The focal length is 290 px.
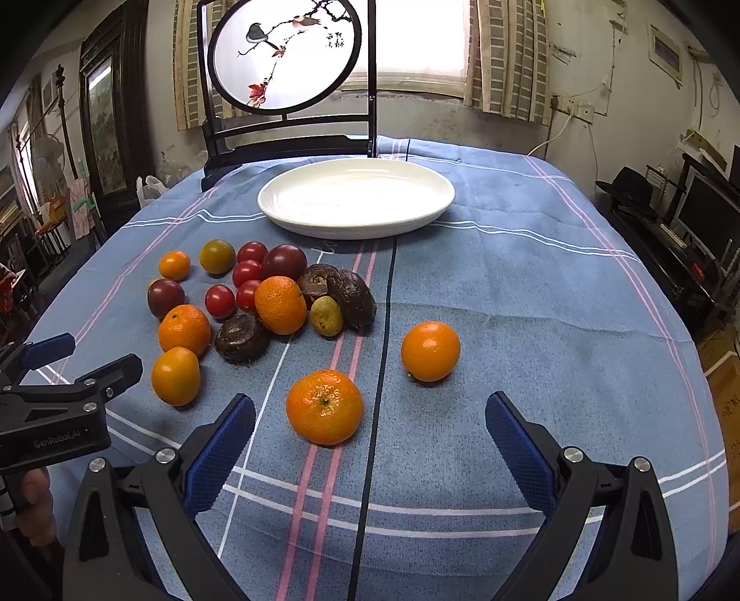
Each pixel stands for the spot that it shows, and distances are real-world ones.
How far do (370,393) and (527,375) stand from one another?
113mm

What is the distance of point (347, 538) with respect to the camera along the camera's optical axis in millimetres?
111

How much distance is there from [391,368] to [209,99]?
2.053 feet

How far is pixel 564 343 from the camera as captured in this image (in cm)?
19.7

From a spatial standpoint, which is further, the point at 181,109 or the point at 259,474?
the point at 181,109

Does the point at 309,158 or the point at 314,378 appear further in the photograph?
the point at 309,158

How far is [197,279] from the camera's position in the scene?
0.266 metres

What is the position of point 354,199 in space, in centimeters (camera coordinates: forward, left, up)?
(37.1, 2.3, 15.9)

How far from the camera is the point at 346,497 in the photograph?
0.129 m

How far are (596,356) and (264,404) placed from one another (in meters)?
0.262

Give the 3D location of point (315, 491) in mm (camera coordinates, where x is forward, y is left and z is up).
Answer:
(131, 31, -96)

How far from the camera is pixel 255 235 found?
1.043 feet

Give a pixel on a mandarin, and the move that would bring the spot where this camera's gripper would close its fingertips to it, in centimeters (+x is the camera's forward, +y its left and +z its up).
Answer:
(324, 407), offset (1.2, 2.5, -1.1)

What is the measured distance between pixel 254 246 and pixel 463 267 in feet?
0.684

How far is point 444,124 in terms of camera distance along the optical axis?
96.2cm

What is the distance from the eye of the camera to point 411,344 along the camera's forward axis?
0.175 meters

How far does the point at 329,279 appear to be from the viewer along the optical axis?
0.683ft

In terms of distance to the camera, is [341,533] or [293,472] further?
[293,472]
